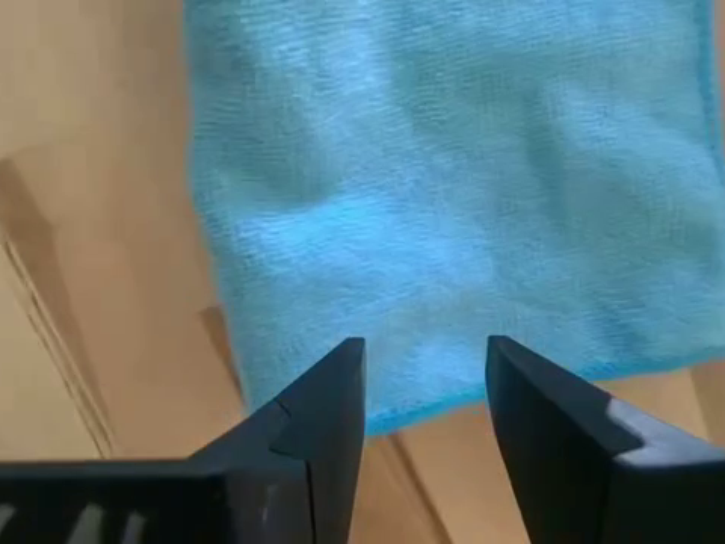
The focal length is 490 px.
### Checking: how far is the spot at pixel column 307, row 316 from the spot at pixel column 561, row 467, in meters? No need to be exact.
0.09 m

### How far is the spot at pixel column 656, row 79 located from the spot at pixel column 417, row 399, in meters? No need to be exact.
0.11 m

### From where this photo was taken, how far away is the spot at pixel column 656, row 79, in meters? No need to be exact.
0.13 m

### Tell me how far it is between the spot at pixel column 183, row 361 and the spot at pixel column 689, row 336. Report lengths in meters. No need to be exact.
0.15 m

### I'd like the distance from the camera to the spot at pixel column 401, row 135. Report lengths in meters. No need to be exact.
0.14 m

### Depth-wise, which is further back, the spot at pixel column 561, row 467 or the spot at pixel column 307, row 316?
The spot at pixel column 307, row 316

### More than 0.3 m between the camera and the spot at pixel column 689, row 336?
Nope

